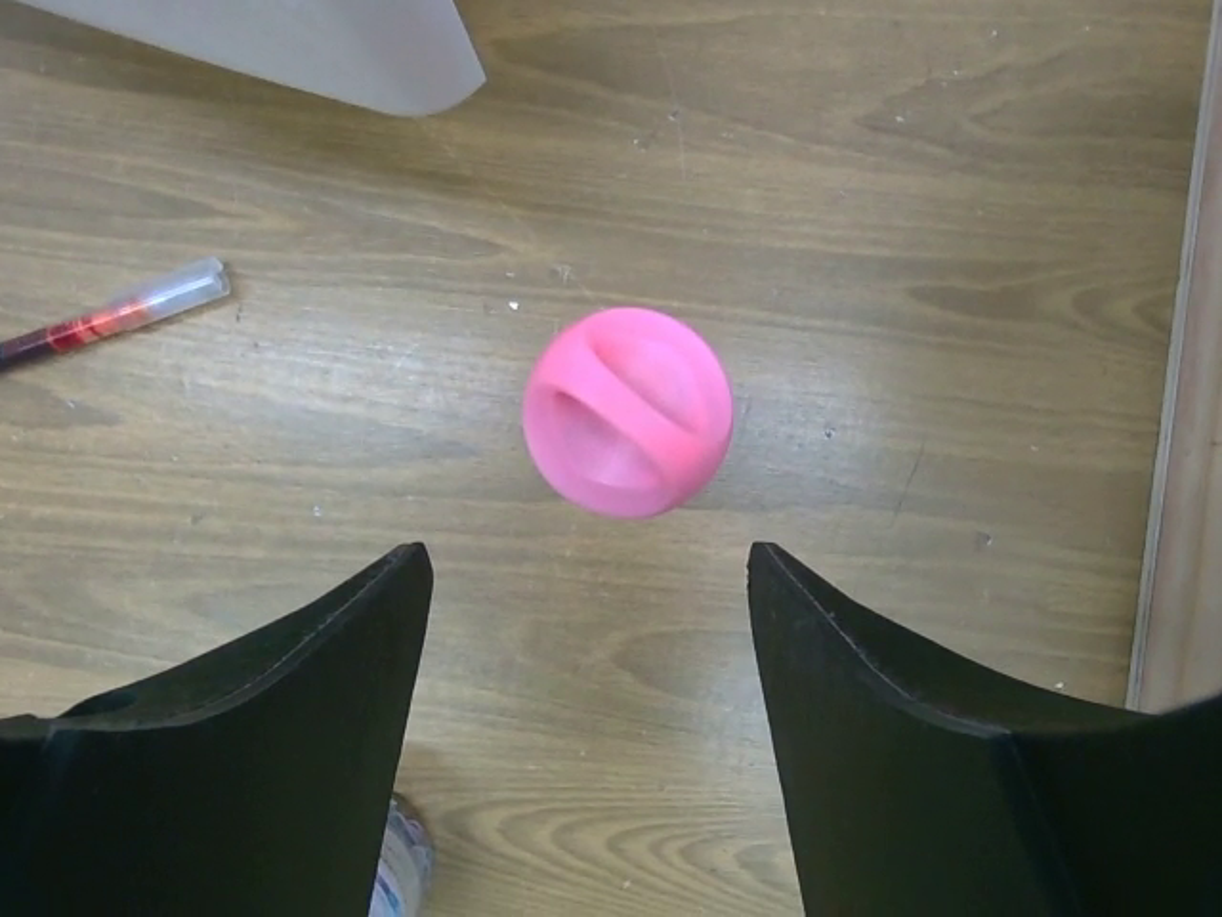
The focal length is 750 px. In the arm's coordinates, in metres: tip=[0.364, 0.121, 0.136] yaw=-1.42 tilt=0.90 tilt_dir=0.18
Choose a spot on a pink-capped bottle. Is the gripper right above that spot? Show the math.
Pink-capped bottle: at (629, 409)
Spot straight below the gripper: (611, 527)
Gap right in the image ≈ 0.008 m
Gap up in the image ≈ 0.028 m
Image right, in the arm's axes = (cos(yaw), sin(yaw)) = (cos(-1.42), sin(-1.42)) = (0.150, -0.989)
Image up, in the arm's axes = (-sin(yaw), cos(yaw)) = (0.989, 0.150)
Move = gap right * image right + gap up * image up = 0.008 * (0.150, -0.989) + 0.028 * (0.989, 0.150) = (0.029, -0.004) m
Goal = tip + move = (0.364, 0.121) + (0.029, -0.004) = (0.393, 0.117) m
Distance to move = sqrt(0.029^2 + (-0.004)^2) = 0.029 m
Lined up (within 0.02 m)? 0.029 >= 0.02, so no
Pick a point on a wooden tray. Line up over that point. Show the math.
Wooden tray: at (1182, 383)
Spot straight below the gripper: (611, 527)
Gap right in the image ≈ 0.199 m
Gap up in the image ≈ 0.049 m
Image right, in the arm's axes = (cos(yaw), sin(yaw)) = (cos(-1.42), sin(-1.42)) = (0.150, -0.989)
Image up, in the arm's axes = (-sin(yaw), cos(yaw)) = (0.989, 0.150)
Move = gap right * image right + gap up * image up = 0.199 * (0.150, -0.989) + 0.049 * (0.989, 0.150) = (0.078, -0.189) m
Goal = tip + move = (0.364, 0.121) + (0.078, -0.189) = (0.442, -0.068) m
Distance to move = sqrt(0.078^2 + (-0.189)^2) = 0.204 m
Already lined up (within 0.02 m)? 0.204 >= 0.02, so no
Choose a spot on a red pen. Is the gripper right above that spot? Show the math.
Red pen: at (115, 316)
Spot straight below the gripper: (611, 527)
Gap right in the image ≈ -0.178 m
Gap up in the image ≈ 0.077 m
Image right, in the arm's axes = (cos(yaw), sin(yaw)) = (cos(-1.42), sin(-1.42)) = (0.150, -0.989)
Image up, in the arm's axes = (-sin(yaw), cos(yaw)) = (0.989, 0.150)
Move = gap right * image right + gap up * image up = -0.178 * (0.150, -0.989) + 0.077 * (0.989, 0.150) = (0.049, 0.188) m
Goal = tip + move = (0.364, 0.121) + (0.049, 0.188) = (0.413, 0.309) m
Distance to move = sqrt(0.049^2 + 0.188^2) = 0.194 m
Lined up (within 0.02 m)? 0.194 >= 0.02, so no
